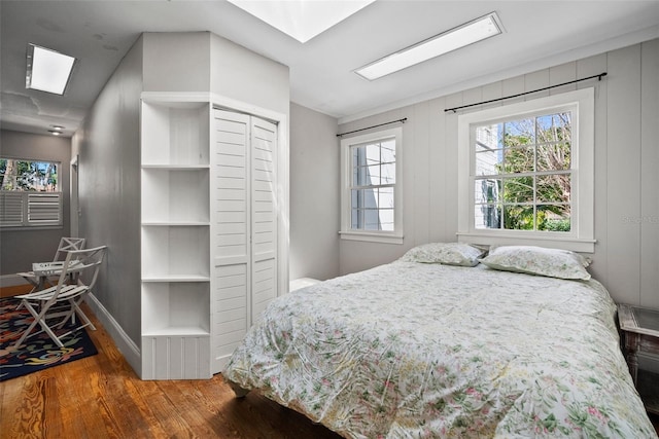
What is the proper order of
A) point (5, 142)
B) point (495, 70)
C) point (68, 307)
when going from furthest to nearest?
1. point (5, 142)
2. point (68, 307)
3. point (495, 70)

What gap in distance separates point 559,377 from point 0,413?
9.78 ft

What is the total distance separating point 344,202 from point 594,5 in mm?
3041

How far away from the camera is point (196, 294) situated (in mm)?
2557

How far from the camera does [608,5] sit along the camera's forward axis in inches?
84.7

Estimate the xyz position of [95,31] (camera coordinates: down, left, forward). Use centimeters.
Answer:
(-142, 177, 242)

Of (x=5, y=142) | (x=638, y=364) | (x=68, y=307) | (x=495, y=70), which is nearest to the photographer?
(x=638, y=364)

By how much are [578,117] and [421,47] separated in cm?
145

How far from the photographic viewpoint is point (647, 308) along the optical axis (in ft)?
7.80

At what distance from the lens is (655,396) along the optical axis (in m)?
2.00

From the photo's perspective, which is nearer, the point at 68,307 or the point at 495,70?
the point at 495,70

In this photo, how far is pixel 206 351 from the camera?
2.41 metres

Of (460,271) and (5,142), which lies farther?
(5,142)

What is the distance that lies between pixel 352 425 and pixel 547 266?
198cm

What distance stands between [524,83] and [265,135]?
2.44 metres

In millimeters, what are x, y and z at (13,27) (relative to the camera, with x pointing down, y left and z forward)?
(-1420, 2328, 2369)

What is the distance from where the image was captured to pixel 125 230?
112 inches

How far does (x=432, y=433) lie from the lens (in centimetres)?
120

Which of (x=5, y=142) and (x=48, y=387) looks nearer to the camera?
(x=48, y=387)

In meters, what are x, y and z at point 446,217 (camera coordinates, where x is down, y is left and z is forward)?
(-0.02, -1.27, 3.50)

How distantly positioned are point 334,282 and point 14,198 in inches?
230

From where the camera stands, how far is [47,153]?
548 centimetres

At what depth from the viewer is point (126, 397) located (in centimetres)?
214
